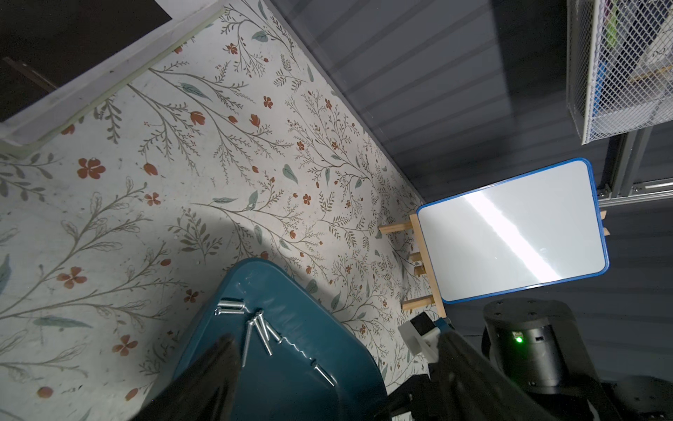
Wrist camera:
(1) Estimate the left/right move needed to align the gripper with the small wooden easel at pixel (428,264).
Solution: Right: 0.188 m.
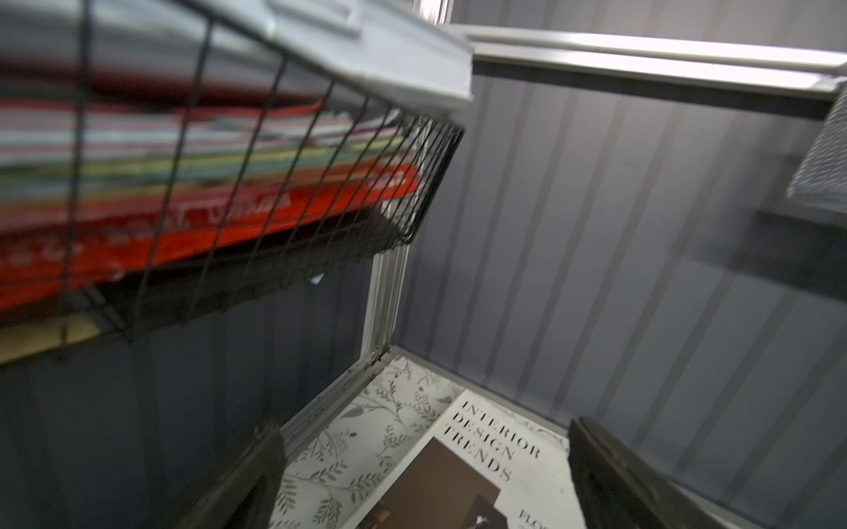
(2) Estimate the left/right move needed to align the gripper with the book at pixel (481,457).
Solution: Right: 0.063 m.
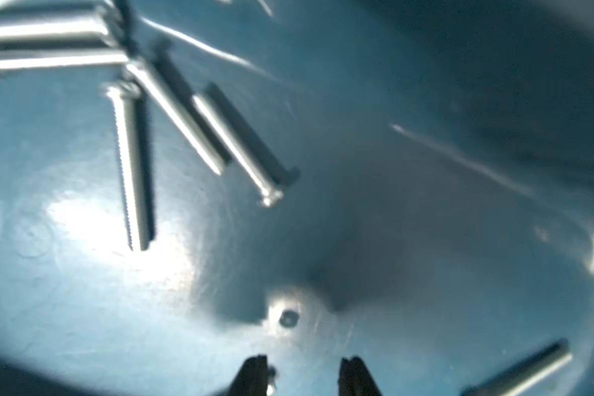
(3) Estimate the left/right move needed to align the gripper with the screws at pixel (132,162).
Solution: Left: 0.048 m.
